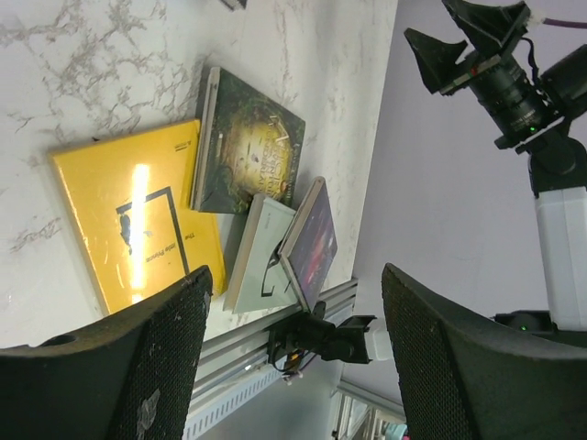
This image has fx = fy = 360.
Q: Compare the yellow book seen at (127, 185) and the grey-green book seen at (260, 286): which is nearer the fingertips? Reply in plain English.
A: The yellow book is the closer one.
